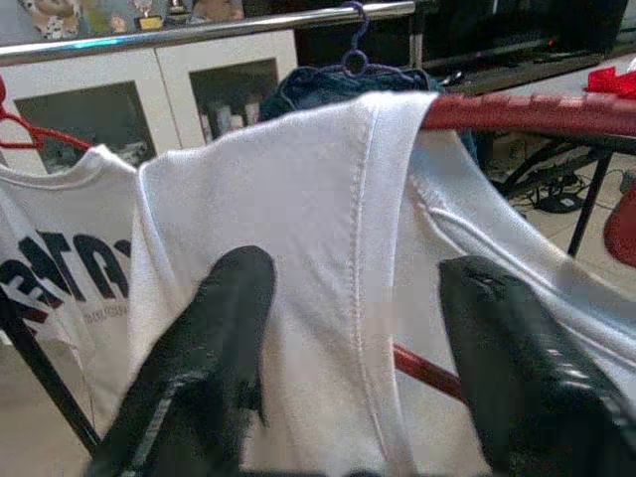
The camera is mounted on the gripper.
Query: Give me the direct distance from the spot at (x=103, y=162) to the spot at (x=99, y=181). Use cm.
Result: 3
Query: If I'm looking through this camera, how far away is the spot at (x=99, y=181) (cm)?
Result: 43
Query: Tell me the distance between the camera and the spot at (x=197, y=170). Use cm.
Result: 15
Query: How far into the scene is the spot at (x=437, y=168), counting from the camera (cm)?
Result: 12
